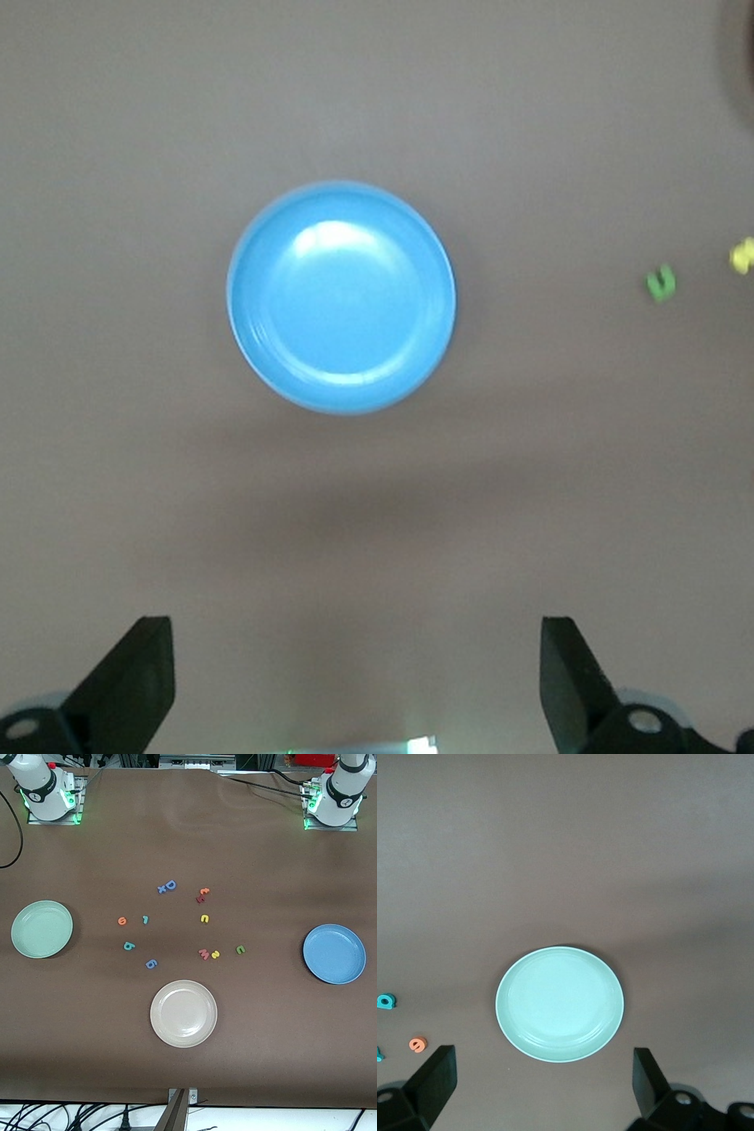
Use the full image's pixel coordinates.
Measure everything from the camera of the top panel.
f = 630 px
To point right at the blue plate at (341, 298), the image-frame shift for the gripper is up.
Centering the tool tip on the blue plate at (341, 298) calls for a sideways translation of 4.1 centimeters to the left.
